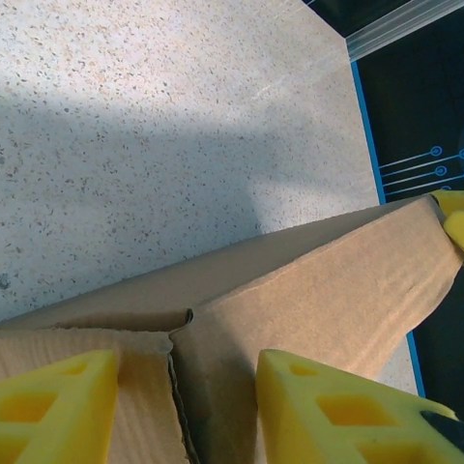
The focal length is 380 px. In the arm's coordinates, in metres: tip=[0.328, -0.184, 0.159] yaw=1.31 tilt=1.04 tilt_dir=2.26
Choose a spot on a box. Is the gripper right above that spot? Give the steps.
Box: pixel (277, 279)
Where the gripper would land: (185, 369)
Gap right in the picture ≈ 0.037 m
Gap up in the picture ≈ 0.027 m
Picture right, in the arm's axes = (cos(yaw), sin(yaw)) = (cos(1.31), sin(1.31)) = (0.258, 0.966)
Picture up, in the arm's axes = (-sin(yaw), cos(yaw)) = (-0.966, 0.258)
Move = gap right × picture right + gap up × picture up = 0.037 × (0.258, 0.966) + 0.027 × (-0.966, 0.258) = (-0.017, 0.043) m
Target = tip + move = (0.328, -0.184) + (-0.017, 0.043) = (0.311, -0.141) m
Distance to move = √((-0.017)² + 0.043²) = 0.046 m
Lined up (within 0.02 m)? 0.046 ≥ 0.02, so no
